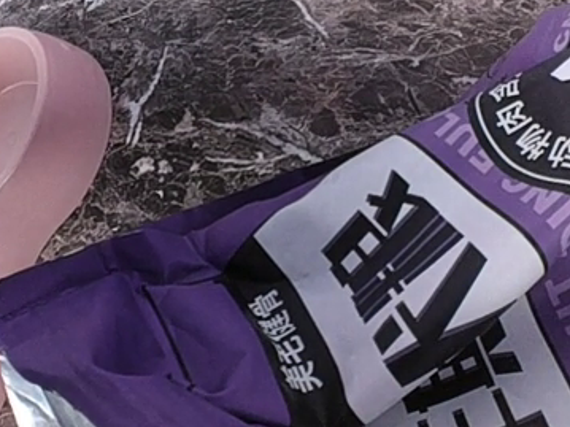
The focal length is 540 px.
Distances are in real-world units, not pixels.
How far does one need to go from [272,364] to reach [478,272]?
0.044 m

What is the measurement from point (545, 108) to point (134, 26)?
1.018 feet

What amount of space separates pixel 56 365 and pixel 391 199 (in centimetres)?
7.8

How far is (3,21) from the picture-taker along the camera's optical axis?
0.404m

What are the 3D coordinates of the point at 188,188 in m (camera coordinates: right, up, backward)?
(-0.054, 0.014, -0.303)

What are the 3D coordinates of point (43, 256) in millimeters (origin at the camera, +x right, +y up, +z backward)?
(-152, -29, -321)

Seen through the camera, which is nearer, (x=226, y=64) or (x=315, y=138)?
(x=315, y=138)

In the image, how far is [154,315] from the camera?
117 mm

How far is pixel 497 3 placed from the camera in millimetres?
276

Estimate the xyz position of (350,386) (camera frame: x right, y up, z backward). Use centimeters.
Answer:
(1.3, -3.4, -10.3)

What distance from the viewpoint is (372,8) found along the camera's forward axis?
29.9 centimetres

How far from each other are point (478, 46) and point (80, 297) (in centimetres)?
24.4

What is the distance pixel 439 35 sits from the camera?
0.927ft

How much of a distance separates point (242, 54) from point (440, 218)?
0.236m

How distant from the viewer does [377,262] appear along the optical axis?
0.113 metres

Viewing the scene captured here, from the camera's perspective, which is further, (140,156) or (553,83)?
(140,156)

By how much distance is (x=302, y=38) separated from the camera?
307mm

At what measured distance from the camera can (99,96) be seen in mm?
330

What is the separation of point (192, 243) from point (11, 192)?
0.199 m

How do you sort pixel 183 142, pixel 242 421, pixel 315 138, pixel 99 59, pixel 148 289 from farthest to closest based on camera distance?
pixel 99 59
pixel 183 142
pixel 315 138
pixel 148 289
pixel 242 421

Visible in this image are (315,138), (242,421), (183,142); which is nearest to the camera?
(242,421)

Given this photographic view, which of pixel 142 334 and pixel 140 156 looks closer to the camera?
pixel 142 334

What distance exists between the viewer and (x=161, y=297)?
0.398 feet
